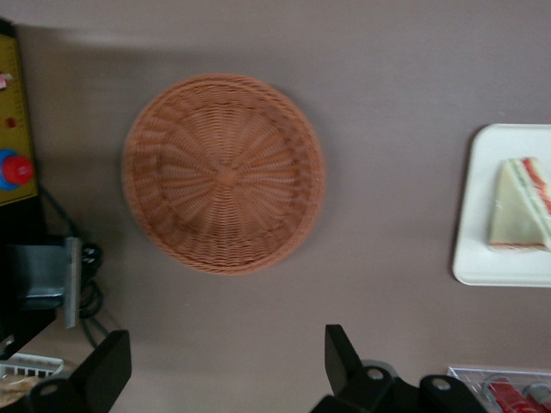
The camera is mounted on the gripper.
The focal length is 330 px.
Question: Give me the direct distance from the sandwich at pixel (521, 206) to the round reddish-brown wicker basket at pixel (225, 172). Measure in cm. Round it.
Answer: 48

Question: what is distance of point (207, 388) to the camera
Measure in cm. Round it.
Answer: 65

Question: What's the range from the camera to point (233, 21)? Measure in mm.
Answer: 480

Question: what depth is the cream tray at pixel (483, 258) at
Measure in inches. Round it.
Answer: 22

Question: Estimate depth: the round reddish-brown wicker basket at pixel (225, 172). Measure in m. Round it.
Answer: 0.52

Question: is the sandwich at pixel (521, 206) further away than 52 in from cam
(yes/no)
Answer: No

